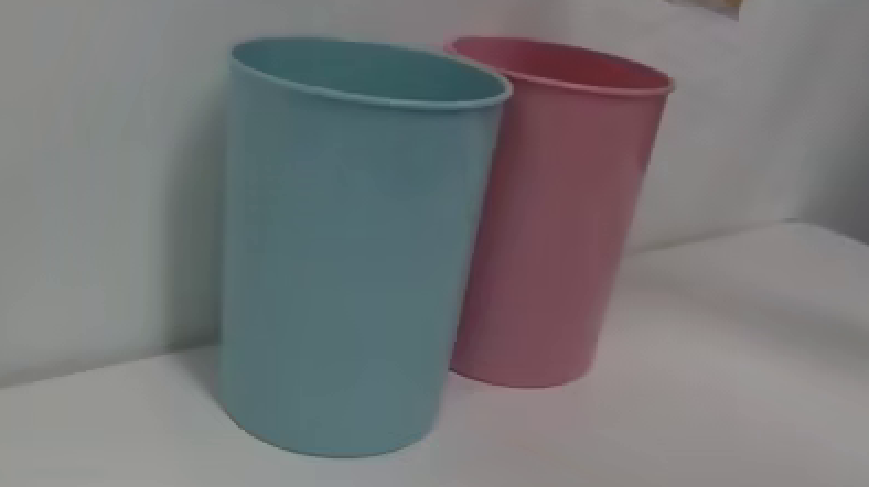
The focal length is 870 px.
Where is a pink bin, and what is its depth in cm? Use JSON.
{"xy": [574, 148], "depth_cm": 52.9}
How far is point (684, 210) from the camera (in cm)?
90.5
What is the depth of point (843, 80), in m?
1.014
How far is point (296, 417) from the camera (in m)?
0.485
